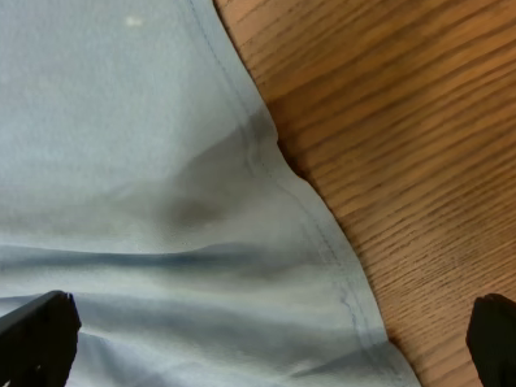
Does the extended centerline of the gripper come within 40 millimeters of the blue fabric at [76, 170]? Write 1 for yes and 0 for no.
0
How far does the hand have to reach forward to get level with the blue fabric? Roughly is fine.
112 millimeters.
